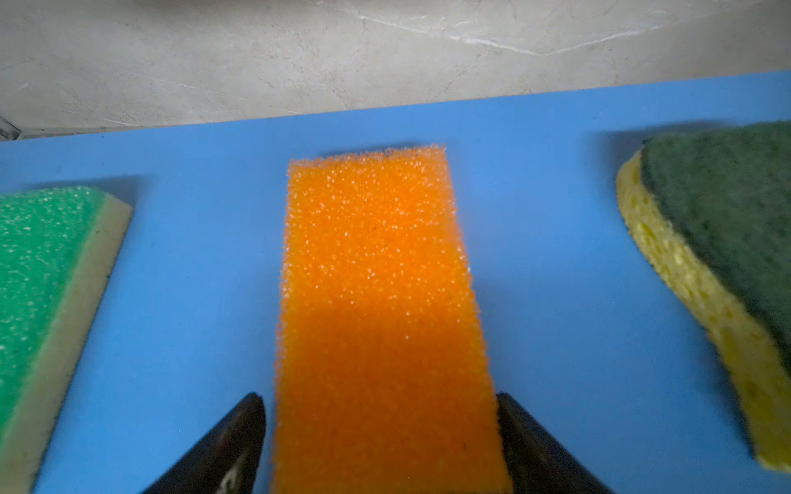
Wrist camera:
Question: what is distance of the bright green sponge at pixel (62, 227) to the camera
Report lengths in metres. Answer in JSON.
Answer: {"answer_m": 0.118}

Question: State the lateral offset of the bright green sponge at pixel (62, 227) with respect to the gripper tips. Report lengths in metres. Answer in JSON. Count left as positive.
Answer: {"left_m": 0.133}

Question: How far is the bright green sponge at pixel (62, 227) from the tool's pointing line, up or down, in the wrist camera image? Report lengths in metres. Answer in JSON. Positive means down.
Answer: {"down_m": -0.042}

